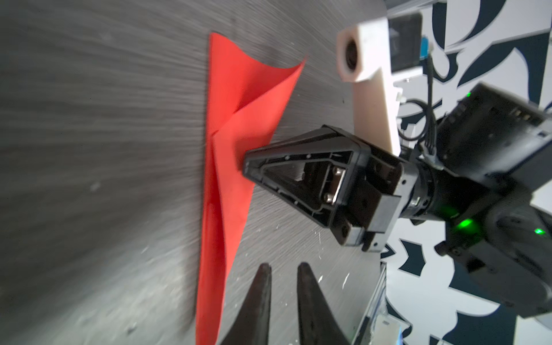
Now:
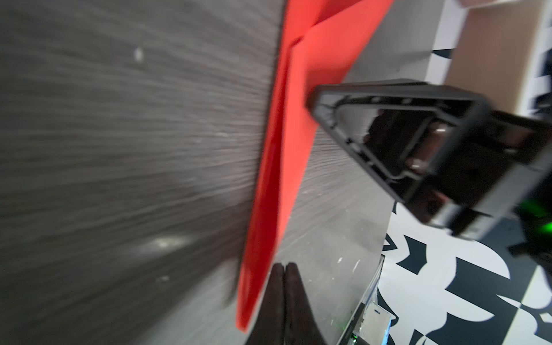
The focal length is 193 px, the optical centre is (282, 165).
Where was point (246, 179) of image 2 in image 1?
[193, 237]
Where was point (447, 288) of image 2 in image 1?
[450, 285]
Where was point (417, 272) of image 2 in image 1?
[419, 274]
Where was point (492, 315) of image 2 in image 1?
[498, 304]
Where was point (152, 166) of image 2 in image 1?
[113, 249]
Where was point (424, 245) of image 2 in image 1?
[419, 246]
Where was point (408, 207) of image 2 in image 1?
[332, 232]
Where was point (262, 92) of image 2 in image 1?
[196, 172]
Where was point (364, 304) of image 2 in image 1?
[369, 318]
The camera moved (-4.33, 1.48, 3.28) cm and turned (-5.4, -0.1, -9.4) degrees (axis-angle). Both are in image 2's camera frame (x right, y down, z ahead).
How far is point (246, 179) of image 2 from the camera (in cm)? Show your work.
Match in image 1: (193, 237)
Lens distortion: small
With the camera's turn undone = (193, 237) rotated by (5.4, 0.1, 9.4) degrees = (187, 202)
Parallax in x = 187 - 246 = -59 px
Pixels from centre = 187 - 282 = -95 px
Depth = (focal length * move right - pixels from centre * move ahead) / parallax = (193 * (-4.33) - (-95) * 3.28) / (-59) = (-835.69 - (-311.6)) / (-59) = -524.09 / (-59) = 8.9 cm
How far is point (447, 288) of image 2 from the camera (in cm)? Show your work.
Match in image 1: (450, 285)
Lens distortion: small, but non-square pixels can throw off triangulation
Depth by eye: about 54.1 cm
